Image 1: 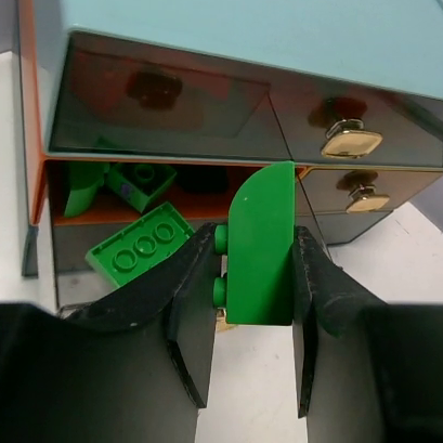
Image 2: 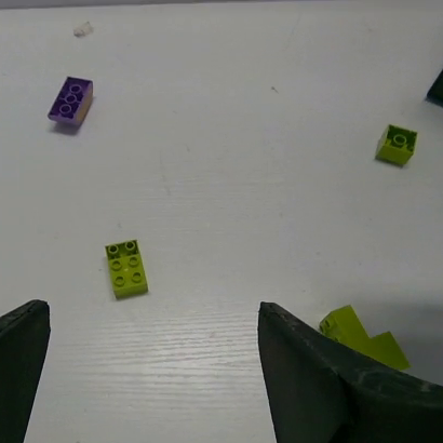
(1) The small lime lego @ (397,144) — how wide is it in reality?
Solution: From the image, the width of the small lime lego @ (397,144) is estimated at 37 millimetres.
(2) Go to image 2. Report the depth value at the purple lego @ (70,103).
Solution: Measured from the camera, the purple lego @ (70,103) is 480 millimetres away.
